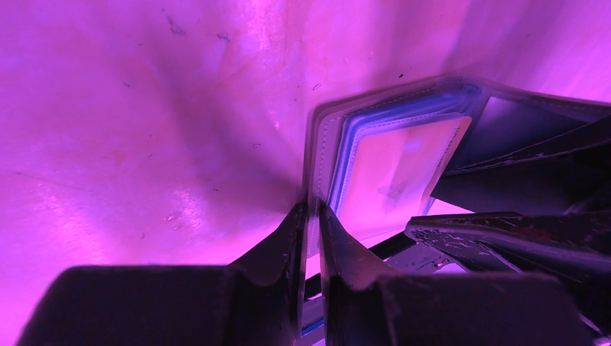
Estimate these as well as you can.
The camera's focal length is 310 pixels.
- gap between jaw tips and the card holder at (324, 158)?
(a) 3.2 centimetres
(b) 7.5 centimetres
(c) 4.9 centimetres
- a
